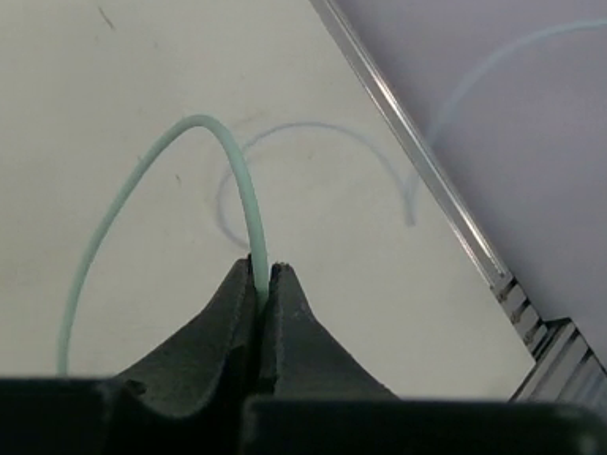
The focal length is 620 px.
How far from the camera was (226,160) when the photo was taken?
570 mm

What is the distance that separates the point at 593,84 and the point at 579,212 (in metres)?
0.149

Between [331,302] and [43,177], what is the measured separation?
27.6cm

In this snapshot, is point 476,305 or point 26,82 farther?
point 476,305

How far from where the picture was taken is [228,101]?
59.1 centimetres

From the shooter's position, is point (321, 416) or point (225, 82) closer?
point (321, 416)

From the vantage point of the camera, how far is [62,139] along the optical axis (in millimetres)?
488

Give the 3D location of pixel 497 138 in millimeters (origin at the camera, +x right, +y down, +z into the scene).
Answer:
(224, -104, 716)

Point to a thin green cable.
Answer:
[124, 193]

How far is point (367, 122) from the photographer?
68.8cm

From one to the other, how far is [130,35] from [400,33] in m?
0.334

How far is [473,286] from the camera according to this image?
70.2cm

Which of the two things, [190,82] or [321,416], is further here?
[190,82]

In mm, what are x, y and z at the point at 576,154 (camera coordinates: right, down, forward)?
(293, -79, 664)

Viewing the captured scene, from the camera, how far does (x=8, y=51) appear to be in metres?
0.485

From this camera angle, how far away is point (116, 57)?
53.8cm

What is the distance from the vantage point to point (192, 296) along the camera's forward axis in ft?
1.676

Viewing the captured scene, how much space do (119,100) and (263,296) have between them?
1.486 ft
